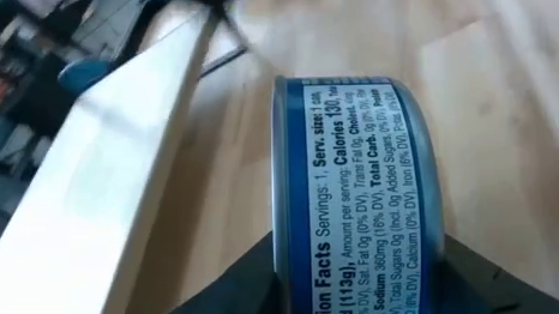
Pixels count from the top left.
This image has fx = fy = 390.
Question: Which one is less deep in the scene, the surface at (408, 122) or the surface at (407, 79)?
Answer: surface at (408, 122)

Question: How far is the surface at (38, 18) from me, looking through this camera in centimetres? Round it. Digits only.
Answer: 383

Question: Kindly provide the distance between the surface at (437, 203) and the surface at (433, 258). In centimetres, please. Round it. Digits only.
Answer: 1

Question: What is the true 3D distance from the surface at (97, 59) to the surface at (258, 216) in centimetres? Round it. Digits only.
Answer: 41

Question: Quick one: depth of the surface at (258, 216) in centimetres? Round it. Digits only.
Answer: 22

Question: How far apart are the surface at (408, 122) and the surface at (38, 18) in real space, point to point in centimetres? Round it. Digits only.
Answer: 453

